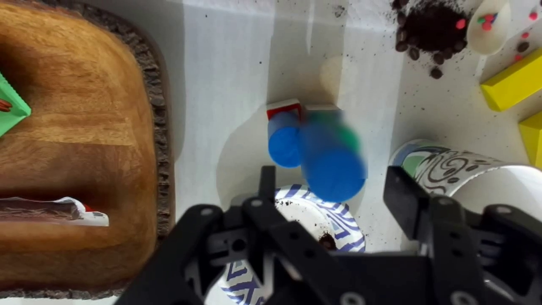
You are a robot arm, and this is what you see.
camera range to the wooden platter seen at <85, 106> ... 0.27 metres.
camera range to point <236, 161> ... 0.31 metres.
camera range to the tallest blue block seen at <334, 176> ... 0.15 metres.
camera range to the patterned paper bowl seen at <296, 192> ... 0.28 metres.
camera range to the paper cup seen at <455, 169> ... 0.21 metres.
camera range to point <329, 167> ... 0.15 metres.
